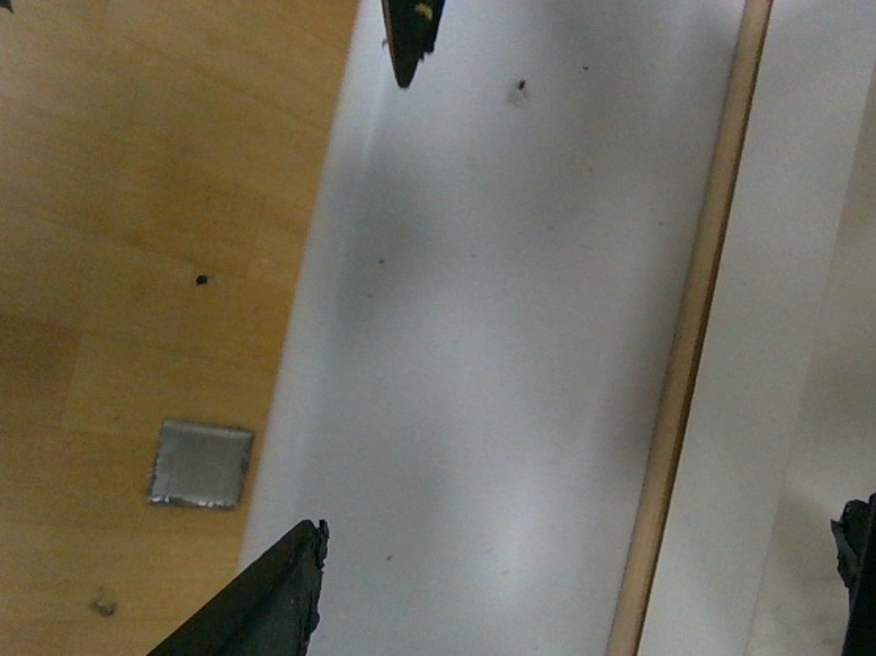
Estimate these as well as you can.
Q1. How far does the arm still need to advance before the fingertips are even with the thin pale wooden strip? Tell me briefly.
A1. Approx. 15.7cm.

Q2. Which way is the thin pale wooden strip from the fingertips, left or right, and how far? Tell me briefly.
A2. About 7.0cm to the right.

